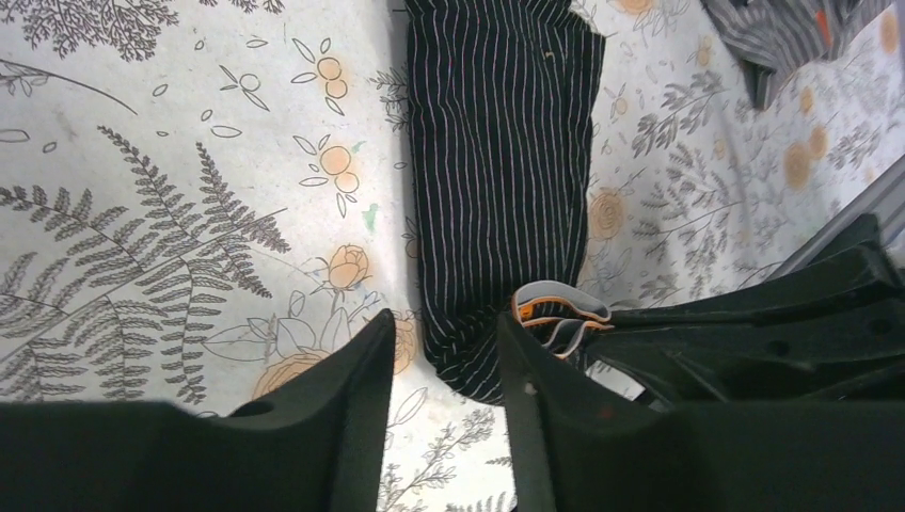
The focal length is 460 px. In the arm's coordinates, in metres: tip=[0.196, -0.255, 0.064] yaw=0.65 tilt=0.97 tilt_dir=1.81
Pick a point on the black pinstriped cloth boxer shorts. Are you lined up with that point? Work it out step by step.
Black pinstriped cloth boxer shorts: pixel (504, 53)
Spot straight below the gripper: (382, 302)
Error right in the image ≈ 0.058 m
Error up in the image ≈ 0.117 m
Image right, in the arm's axes = (cos(yaw), sin(yaw)) = (cos(0.65), sin(0.65)) = (0.796, 0.605)
Image up, in the arm's axes = (-sin(yaw), cos(yaw)) = (-0.605, 0.796)
Move = error right · image right + error up · image up = 0.058 · (0.796, 0.605) + 0.117 · (-0.605, 0.796) = (-0.025, 0.128) m
Target = tip + move = (0.196, -0.255) + (-0.025, 0.128) = (0.171, -0.127) m
Distance to move = √((-0.025)² + 0.128²) = 0.130 m
Lined up (within 0.02 m)? 0.130 ≥ 0.02, so no
